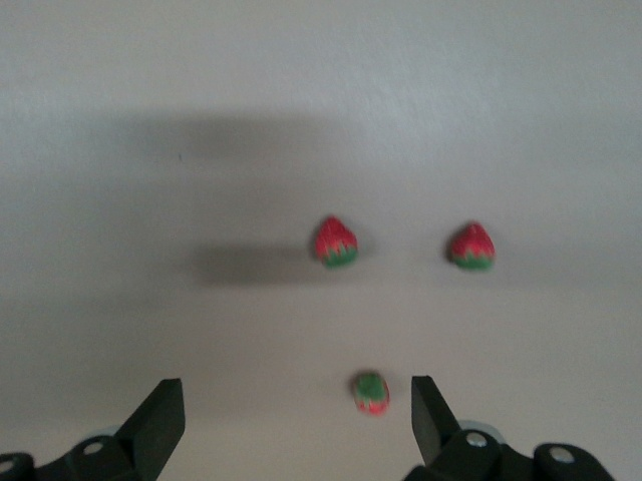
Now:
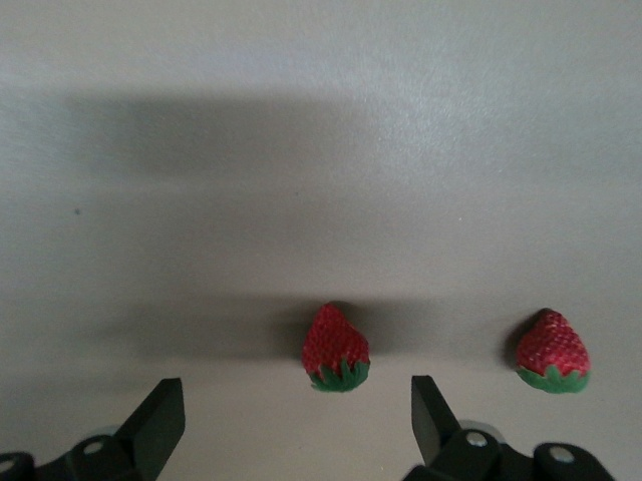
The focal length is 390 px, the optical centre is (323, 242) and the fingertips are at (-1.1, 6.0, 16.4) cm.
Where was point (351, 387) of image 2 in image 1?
[347, 261]
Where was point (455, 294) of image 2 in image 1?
[413, 211]
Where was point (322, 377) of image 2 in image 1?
[329, 258]
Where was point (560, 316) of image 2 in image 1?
[478, 223]
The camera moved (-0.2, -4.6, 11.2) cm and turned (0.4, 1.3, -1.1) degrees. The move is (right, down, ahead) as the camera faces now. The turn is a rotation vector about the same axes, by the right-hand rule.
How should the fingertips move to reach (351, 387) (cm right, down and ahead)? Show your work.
Match in image 1: (347, 261)
Lens distortion: small
With the camera's turn undone = (347, 261) rotated by (-0.4, -1.3, 1.1) degrees = (338, 264)
Parallax in y = 264 - 387 = -123 px
Pixels from centre = 264 - 242 = 22 px
Depth = (focal length · move down - pixels from centre · move ahead) / parallax = (390 · (-4.6) - 22 · 11.2) / (-123) = (-1794 - 246.4) / (-123) = -2040.4 / (-123) = 16.6 cm
Right of the camera = (x - centre x) · depth / focal length = (351 - 323) · 16.6 / 390 = 1.2 cm
Down from the camera = (y - centre y) · depth / focal length = (387 - 242) · 16.6 / 390 = 6.2 cm
Offset = (right, down, depth) - fingertips = (1.2, 6.2, 16.6) - (-1.1, 6.0, 16.4) = (2.3, 0.2, 0.2) cm
Would the fingertips close on that exact spot? maybe
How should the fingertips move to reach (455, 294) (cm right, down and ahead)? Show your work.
Match in image 1: (413, 211)
Lens distortion: small
With the camera's turn undone = (413, 211) rotated by (-0.4, -1.3, 1.1) degrees = (404, 216)
Parallax in y = 216 - 294 = -78 px
Pixels from centre = 216 - 242 = -26 px
Depth = (focal length · move down - pixels from centre · move ahead) / parallax = (390 · (-4.6) - (-26) · 11.2) / (-78) = (-1794 - (-291.2)) / (-78) = -1502.8 / (-78) = 19.3 cm
Right of the camera = (x - centre x) · depth / focal length = (455 - 323) · 19.3 / 390 = 6.5 cm
Down from the camera = (y - centre y) · depth / focal length = (294 - 242) · 19.3 / 390 = 2.6 cm
Offset = (right, down, depth) - fingertips = (6.5, 2.6, 19.3) - (-1.1, 6.0, 16.4) = (7.6, -3.4, 2.9) cm
Would the fingertips close on that exact spot? no
